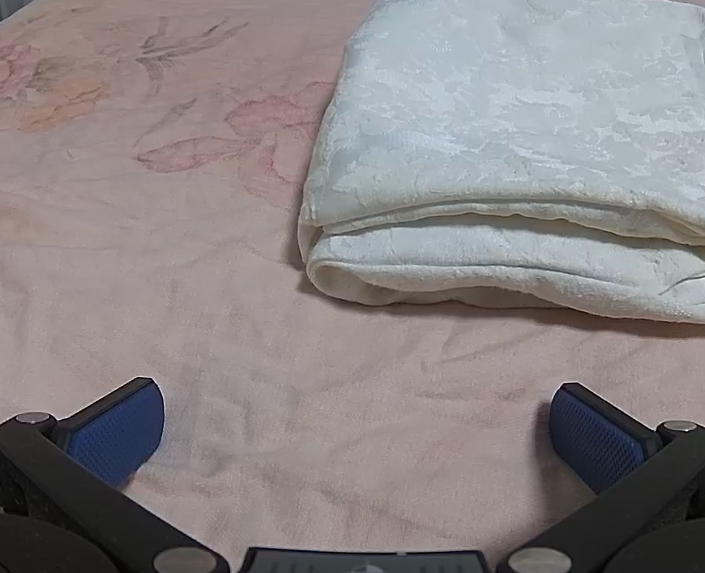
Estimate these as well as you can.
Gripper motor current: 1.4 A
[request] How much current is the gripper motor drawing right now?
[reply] 1.4 A
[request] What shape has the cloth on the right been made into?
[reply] It has been made into a roughly rectangular stack with rounded folds.
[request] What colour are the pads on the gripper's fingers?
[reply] The finger pads are dark blue.
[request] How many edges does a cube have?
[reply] Twelve edges
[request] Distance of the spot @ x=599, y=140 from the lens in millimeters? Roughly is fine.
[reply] 265
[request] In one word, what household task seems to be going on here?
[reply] Folding
